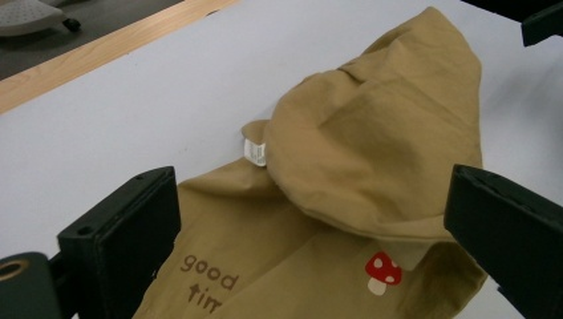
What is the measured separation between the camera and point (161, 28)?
1.364 feet

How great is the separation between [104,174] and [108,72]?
0.475 feet

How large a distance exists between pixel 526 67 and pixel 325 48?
0.747ft

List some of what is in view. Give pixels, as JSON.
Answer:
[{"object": "small white label", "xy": [254, 152]}]

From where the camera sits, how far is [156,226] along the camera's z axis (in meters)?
0.079

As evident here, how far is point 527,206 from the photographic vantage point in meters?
0.066

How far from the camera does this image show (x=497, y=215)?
0.236 feet

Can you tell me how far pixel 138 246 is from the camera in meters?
0.071

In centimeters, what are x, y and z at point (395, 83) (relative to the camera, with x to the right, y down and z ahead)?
(6.4, -4.3, 16.3)

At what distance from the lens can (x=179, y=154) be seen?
0.266 metres

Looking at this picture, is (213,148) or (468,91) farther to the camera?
(213,148)

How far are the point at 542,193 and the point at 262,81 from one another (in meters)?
0.276

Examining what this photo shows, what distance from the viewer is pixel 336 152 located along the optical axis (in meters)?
0.183

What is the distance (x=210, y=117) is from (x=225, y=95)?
0.034m

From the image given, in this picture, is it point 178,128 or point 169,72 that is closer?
point 178,128

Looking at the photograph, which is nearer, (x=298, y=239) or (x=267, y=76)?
(x=298, y=239)

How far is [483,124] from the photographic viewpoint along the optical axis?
28.0cm

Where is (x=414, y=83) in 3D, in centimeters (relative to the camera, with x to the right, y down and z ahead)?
(7.5, -4.3, 16.1)
